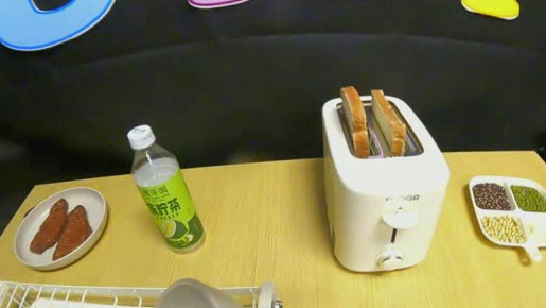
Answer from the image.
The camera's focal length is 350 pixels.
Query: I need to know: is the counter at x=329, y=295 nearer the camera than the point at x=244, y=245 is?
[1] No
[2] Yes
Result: [2] Yes
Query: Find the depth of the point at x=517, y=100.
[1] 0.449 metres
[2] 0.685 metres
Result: [2] 0.685 metres
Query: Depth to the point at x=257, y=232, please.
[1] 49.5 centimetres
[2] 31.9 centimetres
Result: [1] 49.5 centimetres
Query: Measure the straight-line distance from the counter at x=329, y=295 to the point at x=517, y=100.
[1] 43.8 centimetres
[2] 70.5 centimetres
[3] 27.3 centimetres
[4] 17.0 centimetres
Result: [2] 70.5 centimetres
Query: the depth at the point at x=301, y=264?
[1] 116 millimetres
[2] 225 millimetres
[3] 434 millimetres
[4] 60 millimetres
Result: [3] 434 millimetres
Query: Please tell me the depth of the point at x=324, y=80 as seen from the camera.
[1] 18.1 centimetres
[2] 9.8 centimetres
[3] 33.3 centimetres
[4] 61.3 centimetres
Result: [4] 61.3 centimetres
